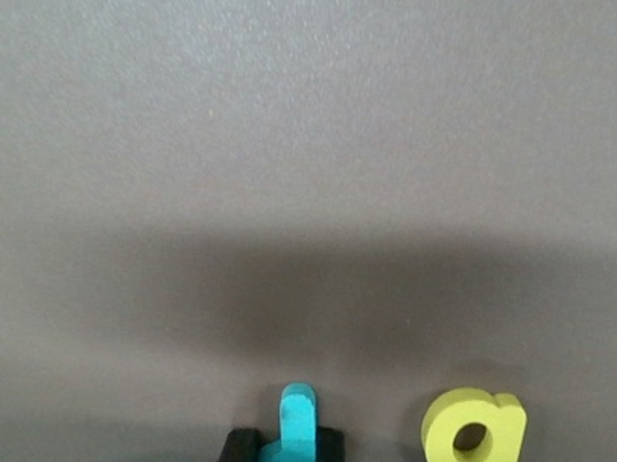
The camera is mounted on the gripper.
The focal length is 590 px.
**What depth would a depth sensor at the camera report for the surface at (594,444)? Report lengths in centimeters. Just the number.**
15.6

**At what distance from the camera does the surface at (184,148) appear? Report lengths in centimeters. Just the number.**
14.5

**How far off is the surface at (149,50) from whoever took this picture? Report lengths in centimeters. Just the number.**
14.1

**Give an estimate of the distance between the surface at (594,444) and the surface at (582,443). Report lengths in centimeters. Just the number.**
0.3

